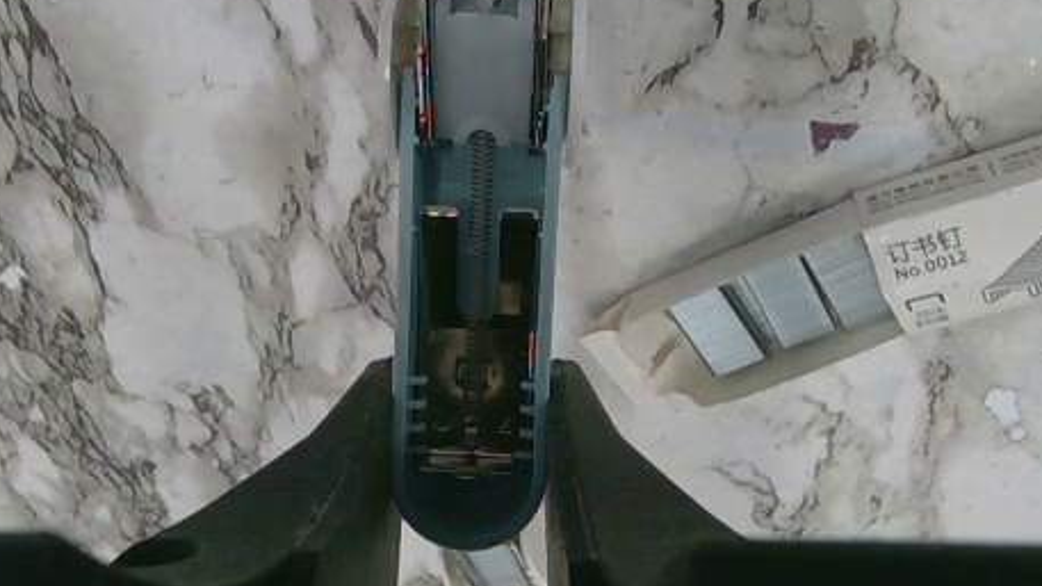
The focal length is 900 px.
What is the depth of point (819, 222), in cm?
18.4
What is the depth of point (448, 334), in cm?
12.6
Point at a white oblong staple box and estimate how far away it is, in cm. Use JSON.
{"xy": [990, 233], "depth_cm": 16.4}
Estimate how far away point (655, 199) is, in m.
0.191
